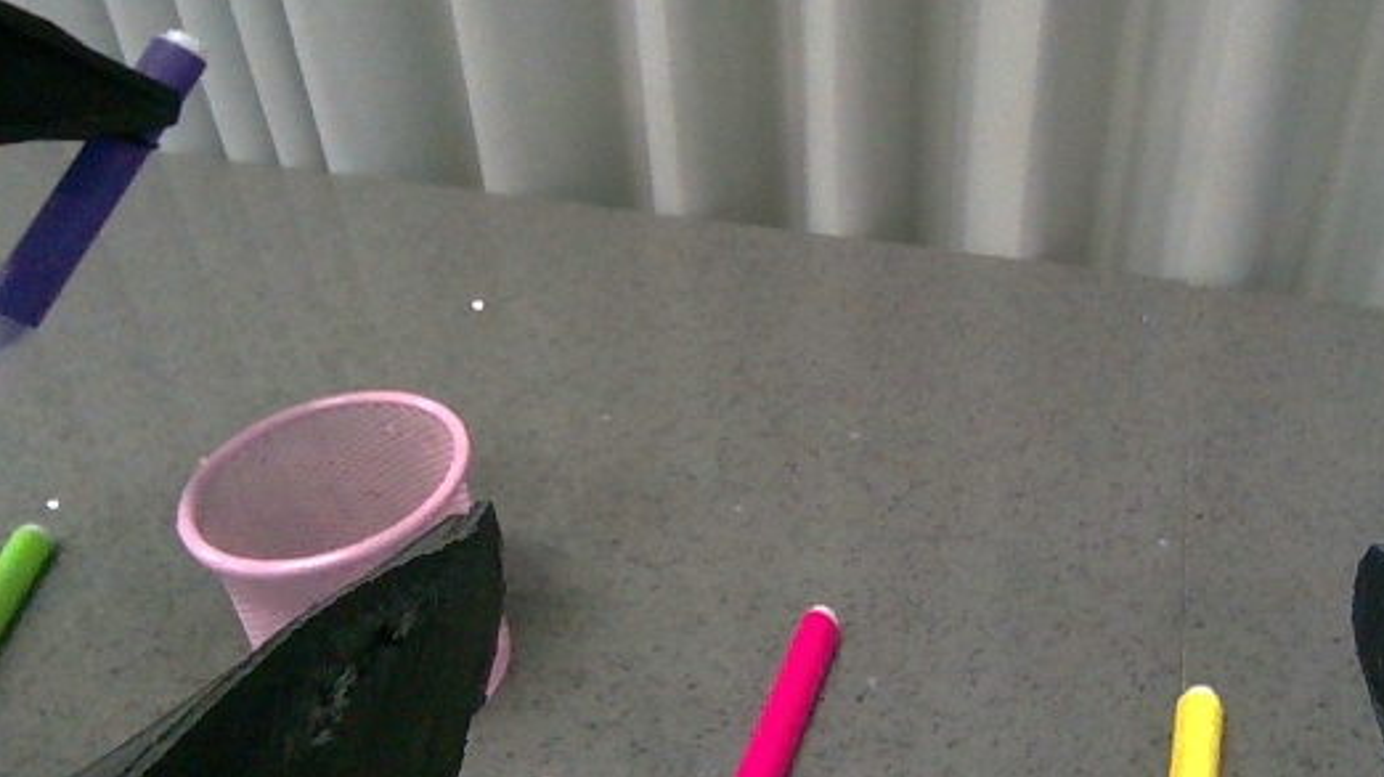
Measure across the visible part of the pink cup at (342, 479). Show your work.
True span ≈ 8.6 cm
Edges: (208, 566), (446, 412)
Apparent span = sqrt((446 - 208)^2 + (566 - 412)^2) = 283 px
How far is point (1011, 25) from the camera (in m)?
0.607
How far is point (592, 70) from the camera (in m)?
0.724
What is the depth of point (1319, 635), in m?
0.407
